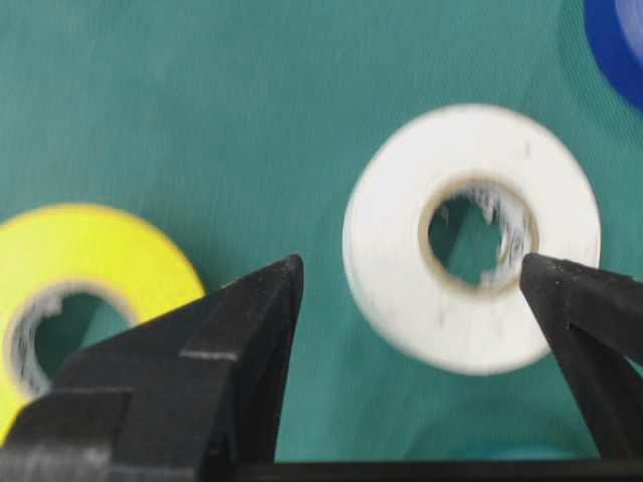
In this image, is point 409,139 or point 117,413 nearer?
point 117,413

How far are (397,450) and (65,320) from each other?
0.357 ft

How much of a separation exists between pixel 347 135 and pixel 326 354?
71 mm

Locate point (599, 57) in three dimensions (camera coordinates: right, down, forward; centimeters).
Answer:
(9.6, -6.6, 22.3)

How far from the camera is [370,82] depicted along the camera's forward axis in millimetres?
216

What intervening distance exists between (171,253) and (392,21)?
108mm

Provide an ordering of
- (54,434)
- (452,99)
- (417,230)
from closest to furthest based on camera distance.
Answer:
(54,434)
(417,230)
(452,99)

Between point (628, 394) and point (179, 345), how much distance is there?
90mm

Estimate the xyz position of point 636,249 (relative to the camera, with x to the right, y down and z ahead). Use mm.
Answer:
(107, 0, 220)

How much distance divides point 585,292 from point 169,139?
134mm

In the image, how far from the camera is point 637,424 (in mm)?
125

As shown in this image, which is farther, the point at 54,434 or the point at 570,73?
the point at 570,73

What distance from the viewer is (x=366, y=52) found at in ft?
0.712

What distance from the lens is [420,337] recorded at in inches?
7.47

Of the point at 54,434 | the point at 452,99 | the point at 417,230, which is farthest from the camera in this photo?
the point at 452,99

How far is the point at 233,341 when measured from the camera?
9.3 centimetres

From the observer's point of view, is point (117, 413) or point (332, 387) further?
point (332, 387)

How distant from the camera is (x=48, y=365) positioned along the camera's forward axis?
19.5 cm

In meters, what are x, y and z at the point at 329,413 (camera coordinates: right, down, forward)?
(0.004, 0.050, 0.202)

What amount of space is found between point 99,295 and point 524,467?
15.5cm

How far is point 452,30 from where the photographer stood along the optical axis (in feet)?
0.726

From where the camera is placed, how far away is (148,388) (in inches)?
3.12

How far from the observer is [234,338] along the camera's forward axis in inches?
3.73
